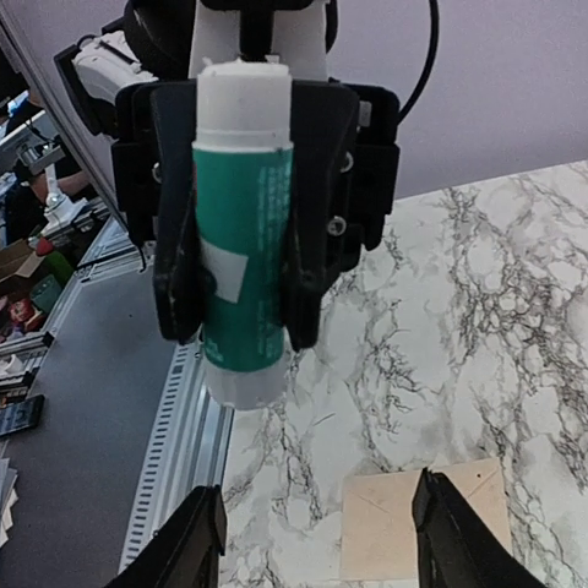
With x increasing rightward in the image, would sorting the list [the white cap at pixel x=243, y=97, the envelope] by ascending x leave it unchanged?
Yes
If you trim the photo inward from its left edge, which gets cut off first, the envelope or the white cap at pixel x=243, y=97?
The white cap
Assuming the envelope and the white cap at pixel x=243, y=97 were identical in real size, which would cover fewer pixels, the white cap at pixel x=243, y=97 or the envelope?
The envelope
